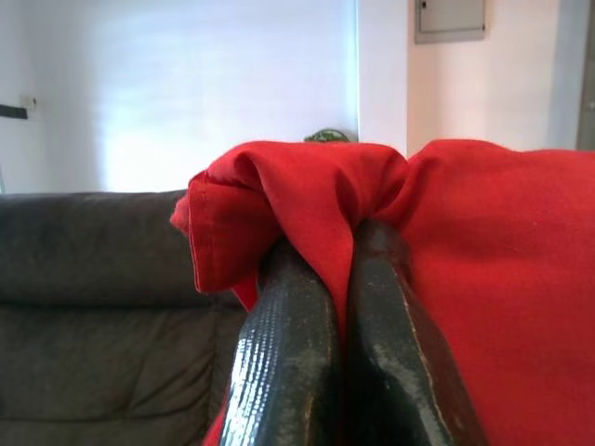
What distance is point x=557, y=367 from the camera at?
about 7.9 cm
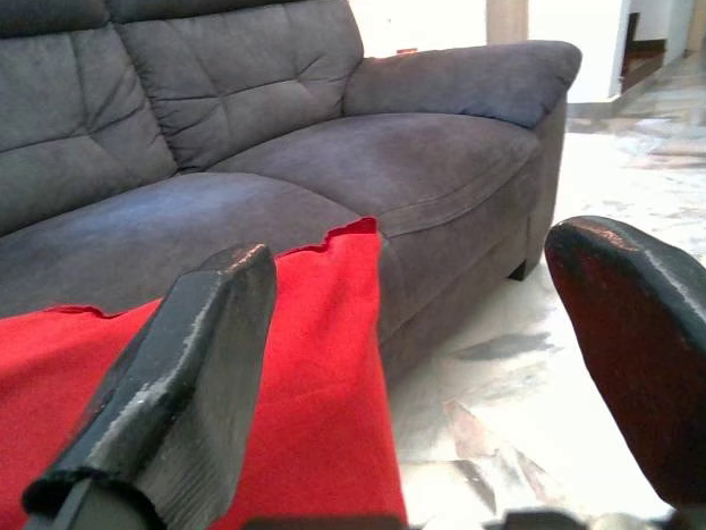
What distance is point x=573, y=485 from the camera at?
about 65.9 cm
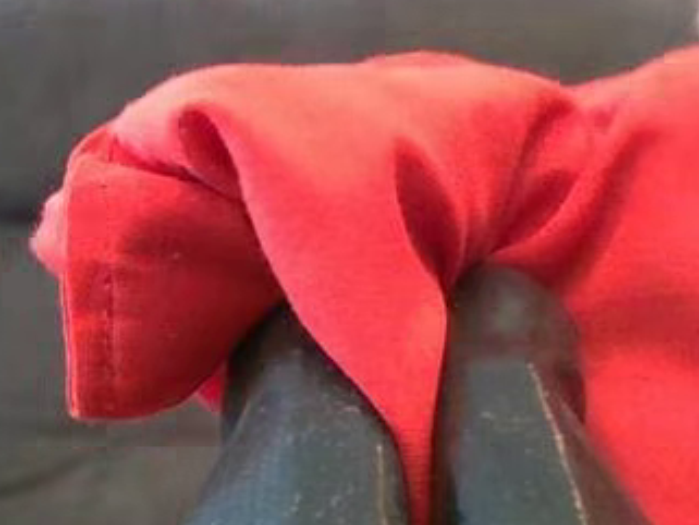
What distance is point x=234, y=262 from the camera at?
about 7.9 cm
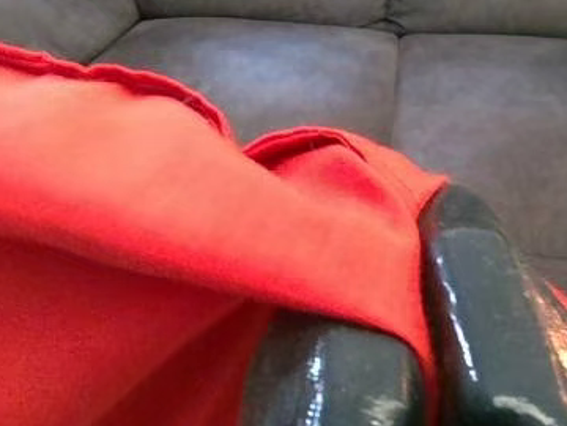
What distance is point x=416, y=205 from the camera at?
about 8.4 cm
